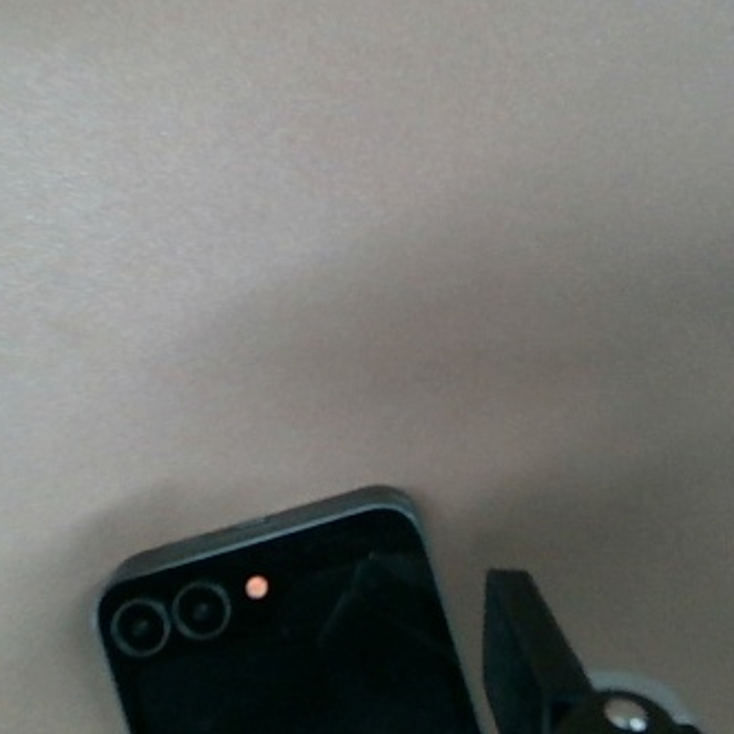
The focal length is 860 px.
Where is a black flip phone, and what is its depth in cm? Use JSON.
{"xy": [279, 646], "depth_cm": 18.2}
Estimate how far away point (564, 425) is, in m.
0.189
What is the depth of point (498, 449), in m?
0.190
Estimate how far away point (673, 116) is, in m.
0.187
